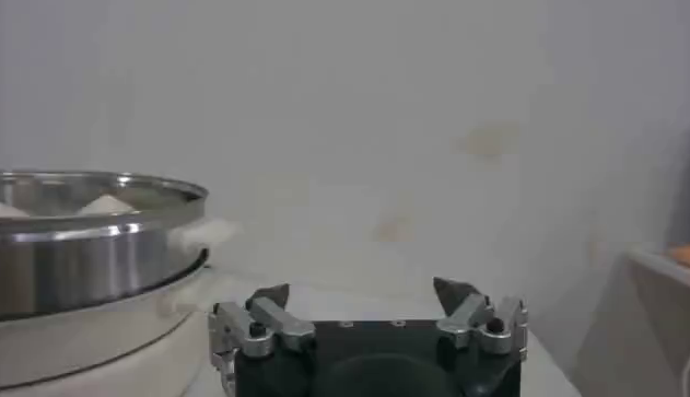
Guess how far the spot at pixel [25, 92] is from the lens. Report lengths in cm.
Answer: about 74.1 centimeters
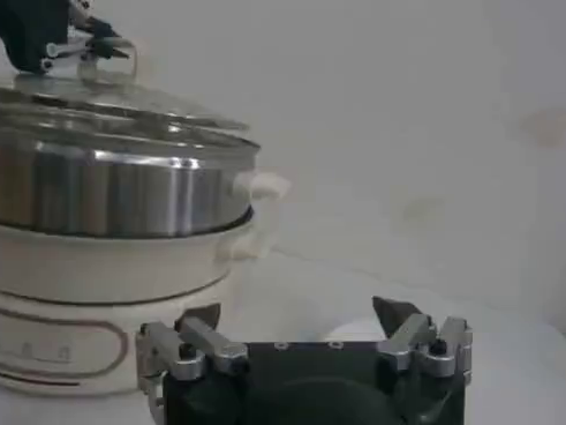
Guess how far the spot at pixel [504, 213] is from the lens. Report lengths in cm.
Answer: about 64.9 centimeters
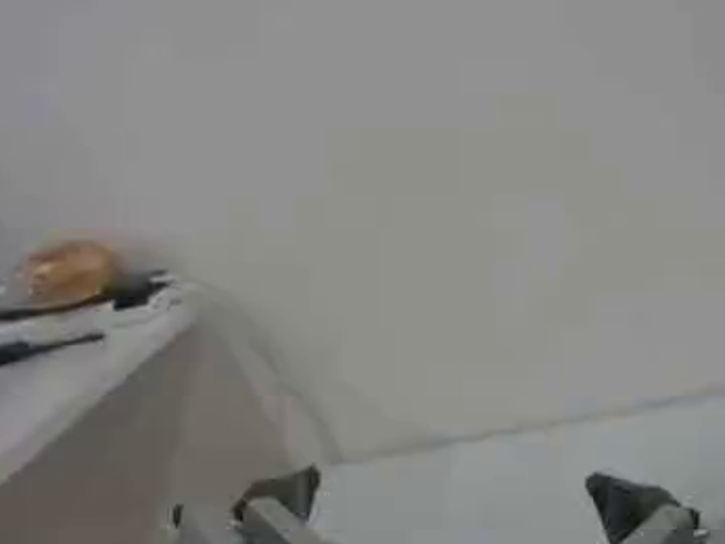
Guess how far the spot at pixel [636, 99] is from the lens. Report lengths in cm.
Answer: about 59.8 centimeters
